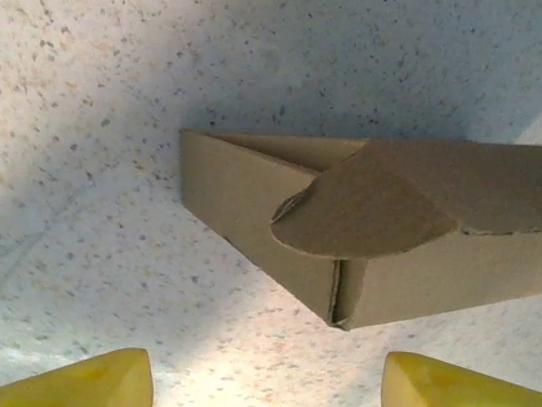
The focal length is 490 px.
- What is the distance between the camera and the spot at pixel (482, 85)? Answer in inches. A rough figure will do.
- 13 inches, roughly.
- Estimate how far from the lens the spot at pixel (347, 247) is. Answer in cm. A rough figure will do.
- Around 11 centimetres.
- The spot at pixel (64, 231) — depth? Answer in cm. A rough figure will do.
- It's about 23 centimetres away.
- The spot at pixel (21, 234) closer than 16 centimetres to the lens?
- No
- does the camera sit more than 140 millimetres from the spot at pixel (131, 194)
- Yes
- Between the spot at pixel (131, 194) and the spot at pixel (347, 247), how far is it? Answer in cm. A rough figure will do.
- Around 16 centimetres, point to point.
